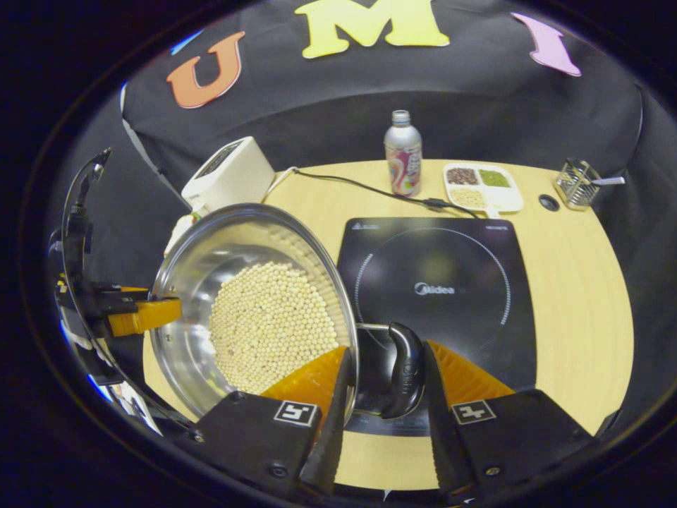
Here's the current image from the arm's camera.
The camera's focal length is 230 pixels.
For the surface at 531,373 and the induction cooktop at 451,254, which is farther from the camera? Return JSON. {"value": "induction cooktop at 451,254"}
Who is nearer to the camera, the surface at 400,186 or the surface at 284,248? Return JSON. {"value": "surface at 284,248"}
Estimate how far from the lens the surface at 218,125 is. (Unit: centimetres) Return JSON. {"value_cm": 53.2}
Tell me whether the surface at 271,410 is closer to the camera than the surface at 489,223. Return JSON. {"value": true}
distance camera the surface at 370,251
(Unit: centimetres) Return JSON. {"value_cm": 32.5}
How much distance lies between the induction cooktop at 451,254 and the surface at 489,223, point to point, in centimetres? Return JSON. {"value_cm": 9.2}
